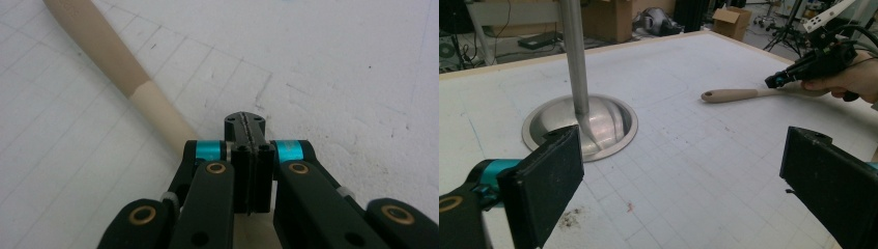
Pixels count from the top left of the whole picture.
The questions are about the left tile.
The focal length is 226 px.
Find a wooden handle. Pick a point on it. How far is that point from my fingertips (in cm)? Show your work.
Where the fingertips would meet: pixel (236, 137), depth ≈ 11.2 cm
Wooden handle: pixel (113, 67), depth ≈ 12.8 cm
Forward = object depth - fingertip depth = 12.8 - 11.2 = 1.6 cm
Right of the fingertips ≈ -6.9 cm
Down from the fingertips ≈ -3.9 cm
Distance = √(forward² + right² + down²) = √(1.6² + (-6.9)² + (-3.9)²) = 8.1 cm
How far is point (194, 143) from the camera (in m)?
0.08
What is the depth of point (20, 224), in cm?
9.7
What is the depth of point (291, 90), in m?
0.13
